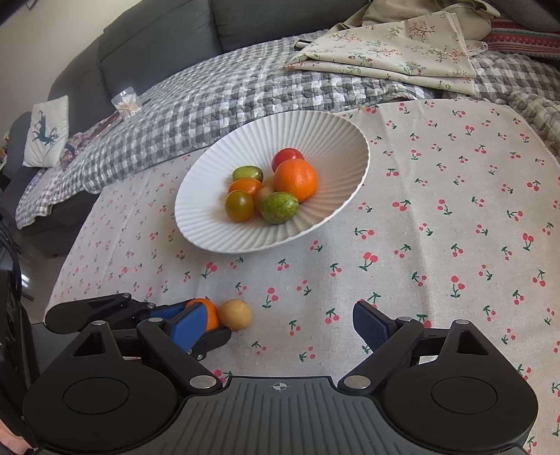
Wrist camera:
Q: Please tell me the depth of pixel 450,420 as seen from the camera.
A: ~0.035 m
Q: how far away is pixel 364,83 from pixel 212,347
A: ~0.379 m
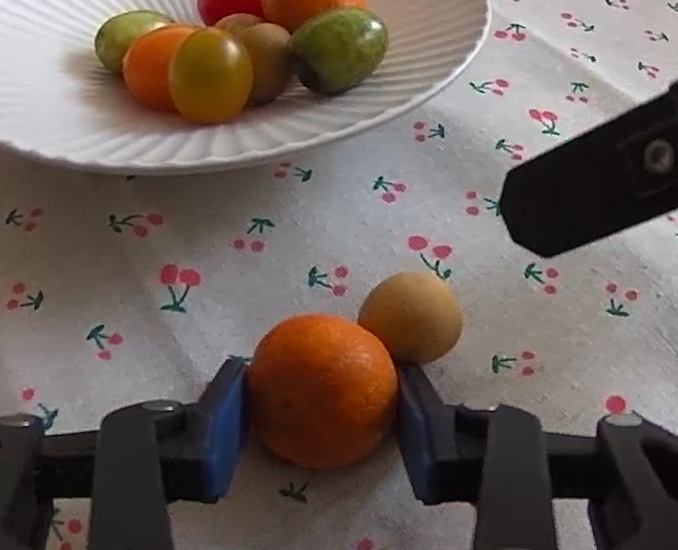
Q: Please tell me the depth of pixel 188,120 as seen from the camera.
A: ~0.211 m
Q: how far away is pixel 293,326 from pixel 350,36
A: ~0.109 m
